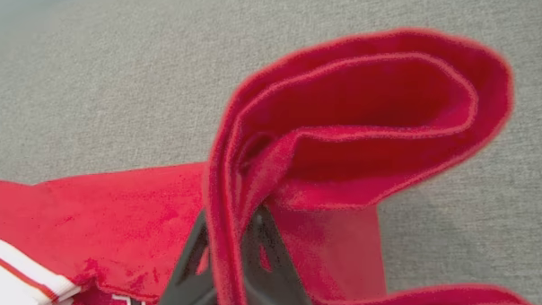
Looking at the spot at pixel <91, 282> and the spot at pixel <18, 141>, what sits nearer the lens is the spot at pixel <91, 282>.
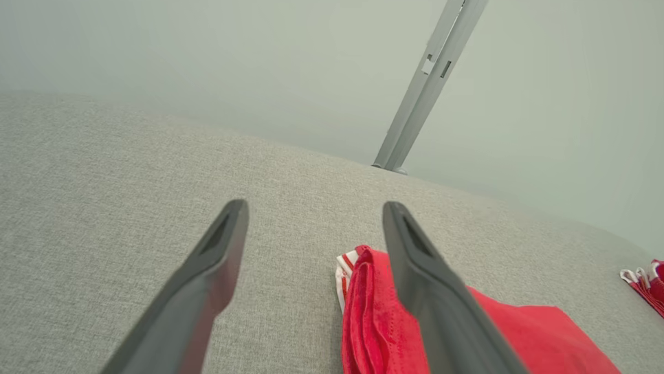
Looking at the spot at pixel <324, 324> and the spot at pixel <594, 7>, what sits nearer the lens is the spot at pixel <324, 324>.
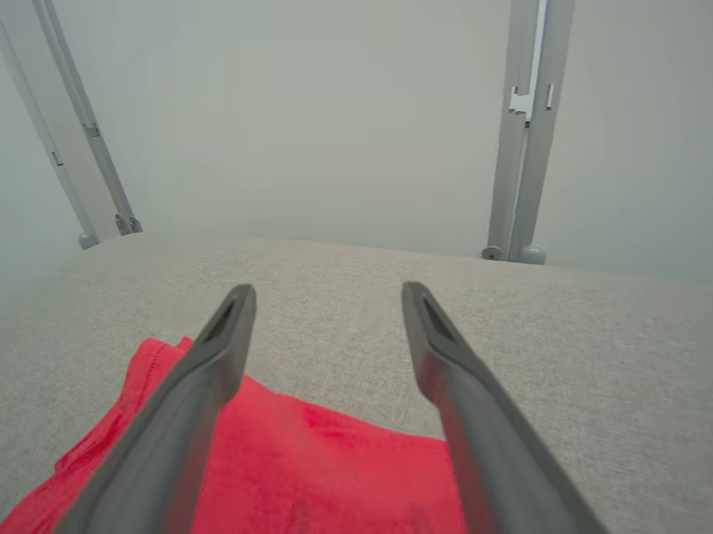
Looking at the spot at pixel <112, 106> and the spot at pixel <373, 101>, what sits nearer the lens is the spot at pixel <373, 101>.
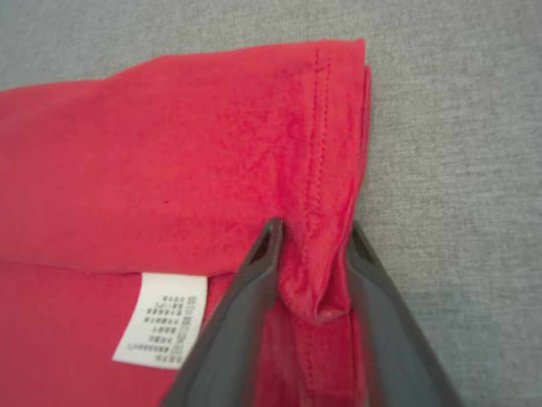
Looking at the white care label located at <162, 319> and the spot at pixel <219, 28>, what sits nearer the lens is the white care label located at <162, 319>.
